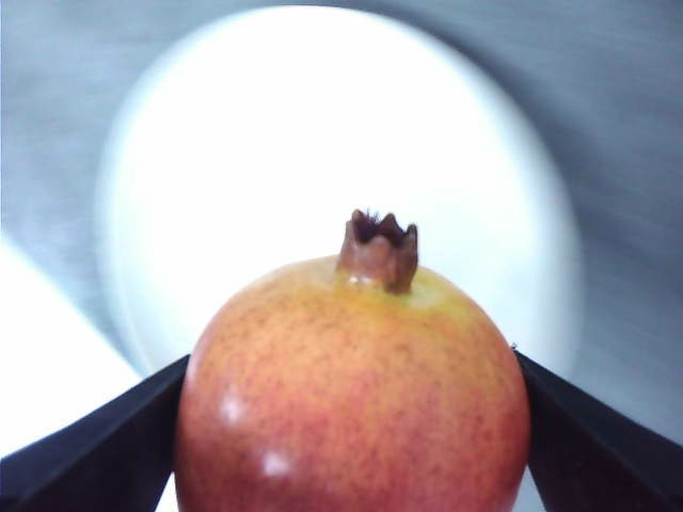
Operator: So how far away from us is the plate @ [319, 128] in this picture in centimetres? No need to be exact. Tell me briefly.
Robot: The plate @ [319, 128] lies at roughly 21 centimetres from the camera.
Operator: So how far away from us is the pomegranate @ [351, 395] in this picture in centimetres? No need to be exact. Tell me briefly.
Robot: The pomegranate @ [351, 395] lies at roughly 8 centimetres from the camera.
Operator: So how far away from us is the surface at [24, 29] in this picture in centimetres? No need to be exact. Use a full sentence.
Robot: The surface at [24, 29] lies at roughly 27 centimetres from the camera.
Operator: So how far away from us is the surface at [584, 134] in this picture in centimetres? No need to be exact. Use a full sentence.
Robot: The surface at [584, 134] lies at roughly 18 centimetres from the camera.
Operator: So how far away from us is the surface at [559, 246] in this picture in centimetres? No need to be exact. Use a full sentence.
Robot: The surface at [559, 246] lies at roughly 19 centimetres from the camera.
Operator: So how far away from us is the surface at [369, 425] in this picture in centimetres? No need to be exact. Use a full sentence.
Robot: The surface at [369, 425] lies at roughly 8 centimetres from the camera.
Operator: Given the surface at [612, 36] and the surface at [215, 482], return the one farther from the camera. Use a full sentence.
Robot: Between the surface at [612, 36] and the surface at [215, 482], the object deeper in the scene is the surface at [612, 36].
